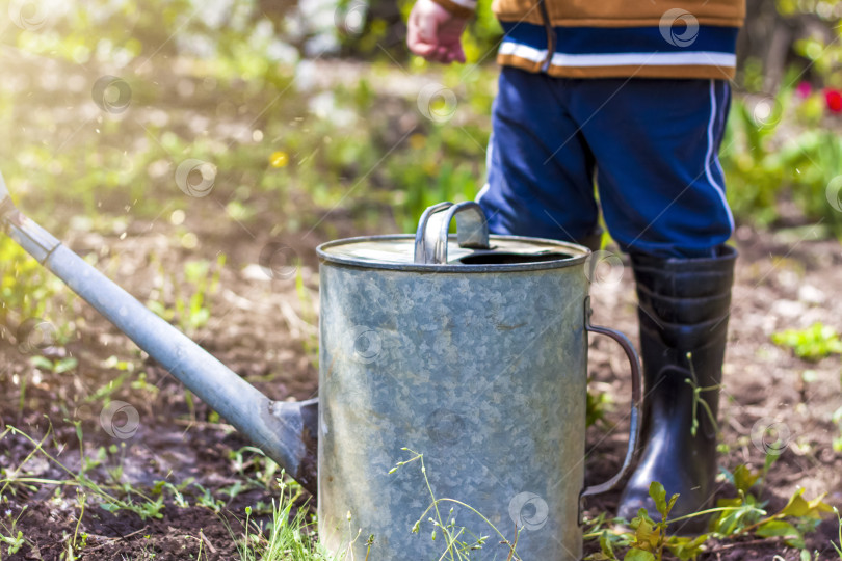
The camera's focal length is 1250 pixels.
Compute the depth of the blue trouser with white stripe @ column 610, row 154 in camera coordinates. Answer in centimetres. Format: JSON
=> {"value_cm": 109.2}
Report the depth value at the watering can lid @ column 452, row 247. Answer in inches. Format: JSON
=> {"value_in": 39.4}
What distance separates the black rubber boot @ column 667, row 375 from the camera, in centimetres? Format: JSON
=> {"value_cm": 110.0}
